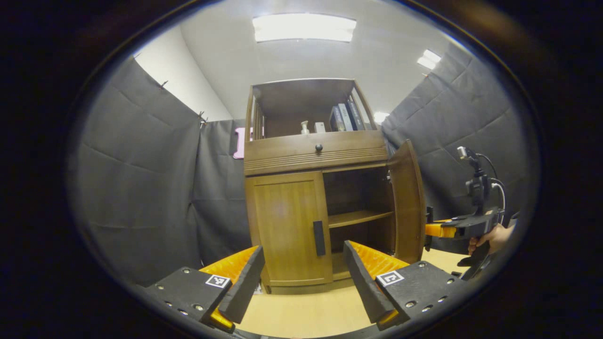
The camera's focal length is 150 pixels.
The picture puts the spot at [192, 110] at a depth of 111.7 cm.
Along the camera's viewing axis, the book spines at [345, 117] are 77.8 cm out.
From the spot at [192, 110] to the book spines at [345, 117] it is 143.3 cm.
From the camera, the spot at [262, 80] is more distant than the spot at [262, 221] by 168.0 cm.
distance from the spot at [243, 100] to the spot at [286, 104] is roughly 229.6 cm
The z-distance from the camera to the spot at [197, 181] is 102.4 cm.
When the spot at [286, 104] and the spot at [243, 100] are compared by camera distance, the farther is the spot at [243, 100].
